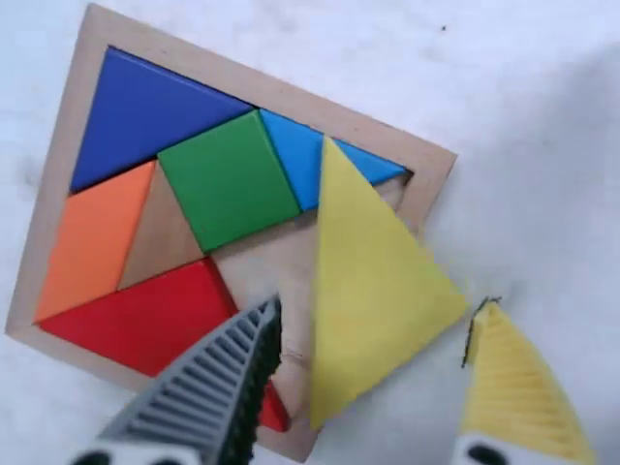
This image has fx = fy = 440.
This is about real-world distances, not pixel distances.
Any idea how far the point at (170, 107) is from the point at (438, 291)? 9.5 cm.
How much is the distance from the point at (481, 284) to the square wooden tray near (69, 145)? 13.4 cm.
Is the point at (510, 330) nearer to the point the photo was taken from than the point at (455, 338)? Yes.
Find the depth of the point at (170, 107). 12.8 cm.
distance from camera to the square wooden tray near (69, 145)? 13.5 cm.
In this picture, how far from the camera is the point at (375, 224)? 12.5 cm.
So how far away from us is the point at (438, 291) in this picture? 12.9 cm.
